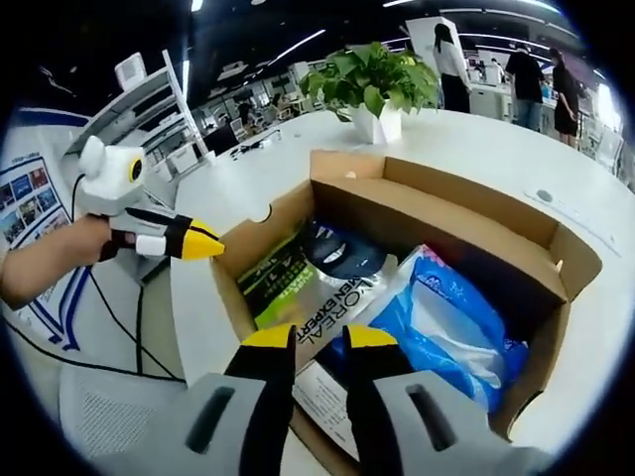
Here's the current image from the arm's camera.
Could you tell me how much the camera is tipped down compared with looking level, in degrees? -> 39
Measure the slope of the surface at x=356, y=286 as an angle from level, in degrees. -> 14
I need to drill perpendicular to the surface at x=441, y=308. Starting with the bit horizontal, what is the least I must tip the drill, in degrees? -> 79
